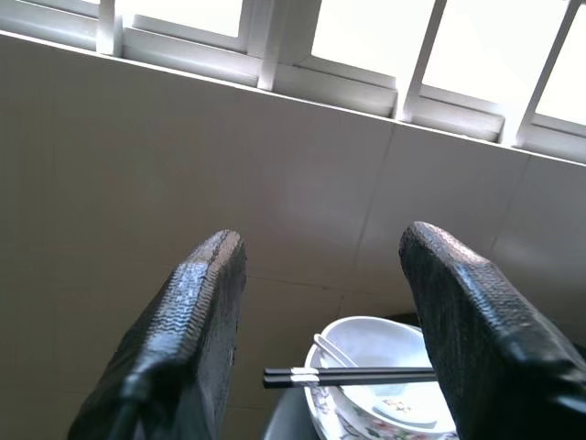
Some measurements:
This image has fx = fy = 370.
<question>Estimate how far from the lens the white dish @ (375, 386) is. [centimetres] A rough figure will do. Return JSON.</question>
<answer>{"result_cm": 31}</answer>
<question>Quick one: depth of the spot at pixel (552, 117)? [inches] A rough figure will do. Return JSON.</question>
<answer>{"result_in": 22}</answer>
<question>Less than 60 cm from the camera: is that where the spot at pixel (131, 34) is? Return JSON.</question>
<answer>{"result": true}</answer>
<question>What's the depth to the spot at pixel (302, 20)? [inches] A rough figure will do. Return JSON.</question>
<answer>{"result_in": 18}</answer>
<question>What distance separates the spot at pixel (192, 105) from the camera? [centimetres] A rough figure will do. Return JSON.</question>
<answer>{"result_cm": 41}</answer>
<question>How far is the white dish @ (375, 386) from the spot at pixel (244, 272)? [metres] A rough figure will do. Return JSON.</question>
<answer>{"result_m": 0.26}</answer>
